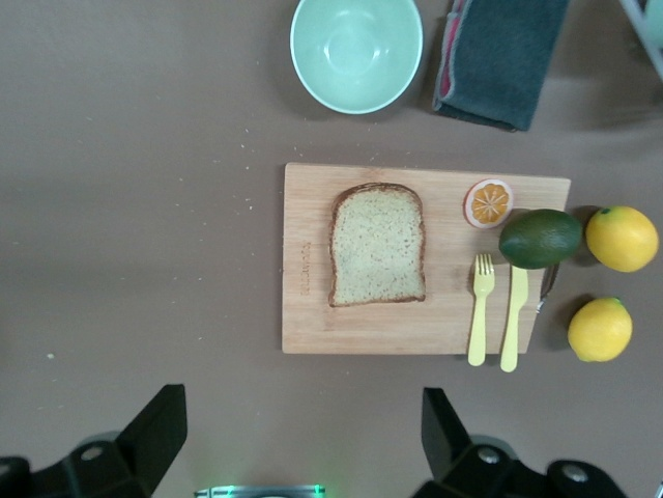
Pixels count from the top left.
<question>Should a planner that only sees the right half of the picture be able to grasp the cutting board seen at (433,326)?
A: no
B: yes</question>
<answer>B</answer>
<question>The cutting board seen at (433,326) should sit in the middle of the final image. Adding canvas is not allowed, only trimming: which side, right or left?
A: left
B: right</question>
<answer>A</answer>
